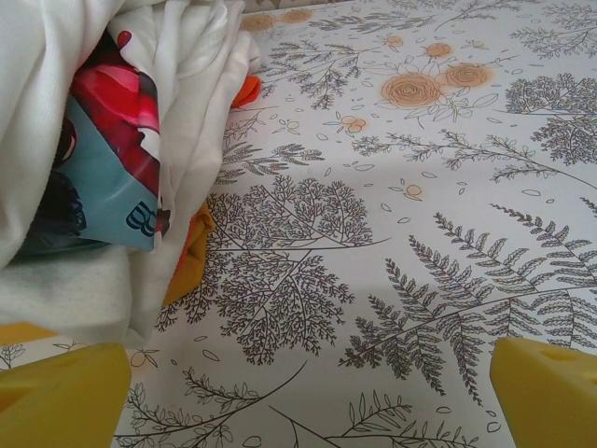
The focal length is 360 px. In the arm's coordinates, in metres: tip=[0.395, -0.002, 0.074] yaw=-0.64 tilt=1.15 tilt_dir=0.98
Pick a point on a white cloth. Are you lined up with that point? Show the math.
White cloth: at (96, 296)
Where the gripper would land if lowered vertically: (326, 411)
Error right in the image ≈ -0.065 m
Error up in the image ≈ 0.020 m
Image right, in the arm's axes = (cos(yaw), sin(yaw)) = (cos(-0.64), sin(-0.64)) = (0.802, -0.597)
Image up, in the arm's axes = (-sin(yaw), cos(yaw)) = (0.597, 0.802)
Move = error right * image right + error up * image up = -0.065 * (0.802, -0.597) + 0.020 * (0.597, 0.802) = (-0.040, 0.055) m
Goal = tip + move = (0.395, -0.002) + (-0.040, 0.055) = (0.355, 0.053) m
Length of the move = sqrt((-0.040)^2 + 0.055^2) = 0.068 m
Lined up (within 0.02 m)? 0.068 >= 0.02, so no
